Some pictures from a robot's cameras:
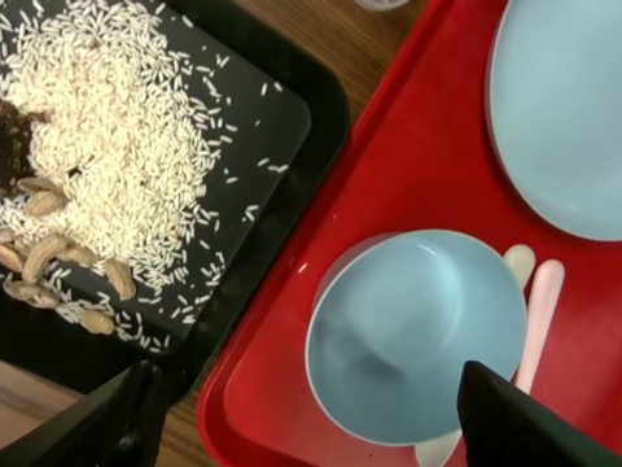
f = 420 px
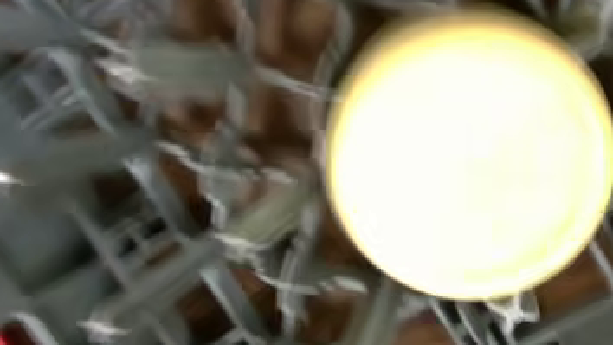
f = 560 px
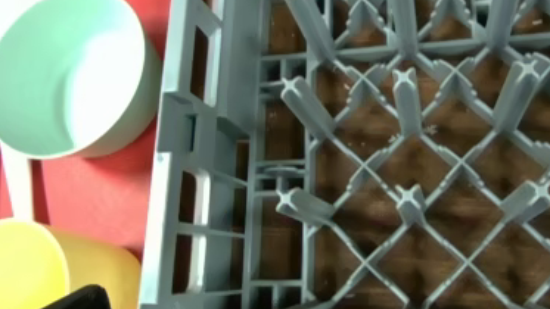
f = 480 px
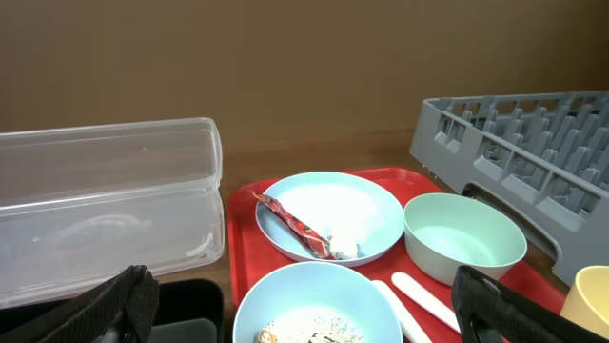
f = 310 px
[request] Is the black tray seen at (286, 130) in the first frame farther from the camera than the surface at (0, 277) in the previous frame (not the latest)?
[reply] no
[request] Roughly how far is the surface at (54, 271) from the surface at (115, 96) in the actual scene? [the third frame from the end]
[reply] 0.081m
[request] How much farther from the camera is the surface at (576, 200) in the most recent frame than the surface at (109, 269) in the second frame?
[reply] 0.042m
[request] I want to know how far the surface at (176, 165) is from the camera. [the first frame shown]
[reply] 0.216m
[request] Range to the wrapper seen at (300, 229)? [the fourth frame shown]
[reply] 0.366m
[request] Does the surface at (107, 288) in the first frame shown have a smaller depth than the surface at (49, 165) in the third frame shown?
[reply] yes
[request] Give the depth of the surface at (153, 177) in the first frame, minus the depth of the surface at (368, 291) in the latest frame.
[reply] -0.043m
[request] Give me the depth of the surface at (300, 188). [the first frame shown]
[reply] 0.211m
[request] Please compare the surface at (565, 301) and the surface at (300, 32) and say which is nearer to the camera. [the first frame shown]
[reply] the surface at (300, 32)
